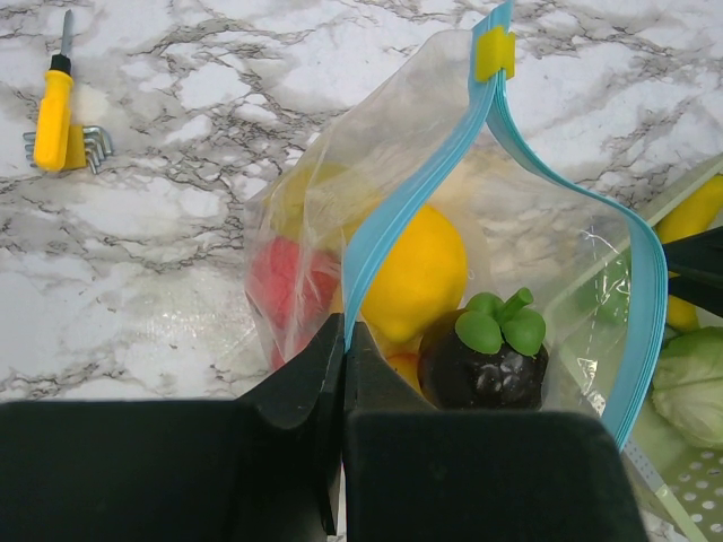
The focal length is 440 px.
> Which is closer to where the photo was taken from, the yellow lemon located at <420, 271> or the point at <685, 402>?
The yellow lemon located at <420, 271>
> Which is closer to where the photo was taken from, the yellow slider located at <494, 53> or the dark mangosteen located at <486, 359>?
The yellow slider
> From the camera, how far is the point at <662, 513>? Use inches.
12.2 in
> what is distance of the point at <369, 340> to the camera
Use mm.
119 mm
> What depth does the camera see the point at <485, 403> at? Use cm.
20.0 cm
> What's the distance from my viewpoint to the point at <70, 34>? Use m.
0.360 m
